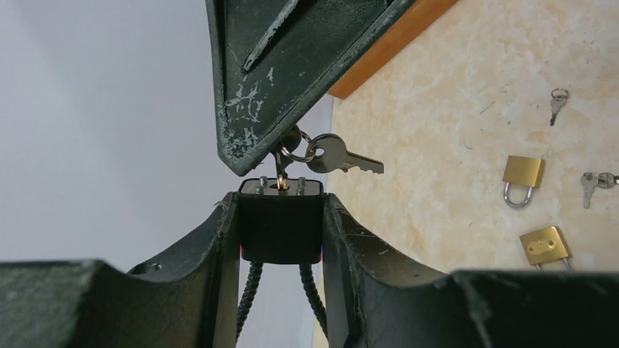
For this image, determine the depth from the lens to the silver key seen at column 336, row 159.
0.129 m.
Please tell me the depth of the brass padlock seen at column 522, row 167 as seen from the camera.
0.381 m.
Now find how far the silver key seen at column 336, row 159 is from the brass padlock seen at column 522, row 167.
0.352 m.
